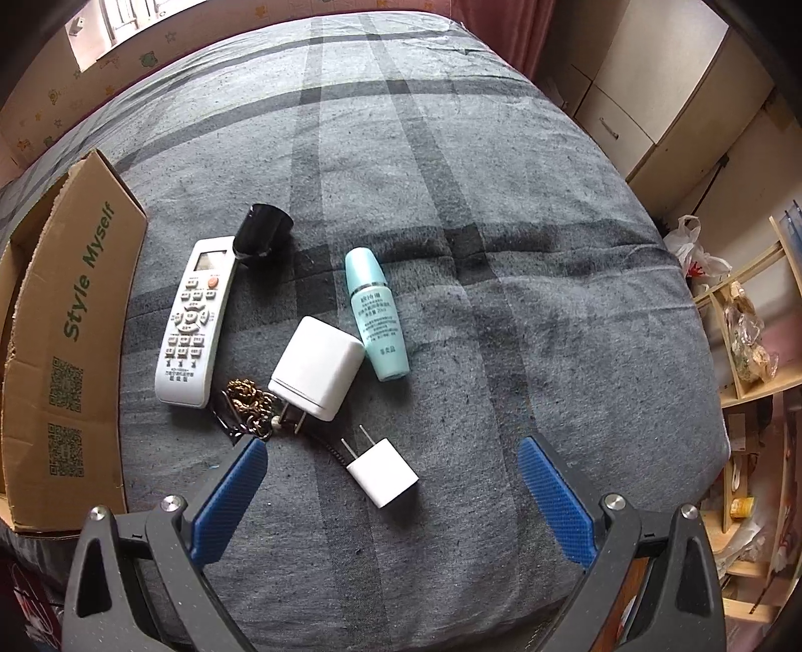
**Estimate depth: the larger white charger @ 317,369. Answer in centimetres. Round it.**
17 cm

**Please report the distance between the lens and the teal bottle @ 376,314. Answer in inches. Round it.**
7 in

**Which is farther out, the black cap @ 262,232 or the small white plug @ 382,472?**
The black cap

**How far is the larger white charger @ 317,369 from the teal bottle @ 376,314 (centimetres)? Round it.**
5 cm

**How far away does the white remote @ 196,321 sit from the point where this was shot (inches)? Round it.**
7 in

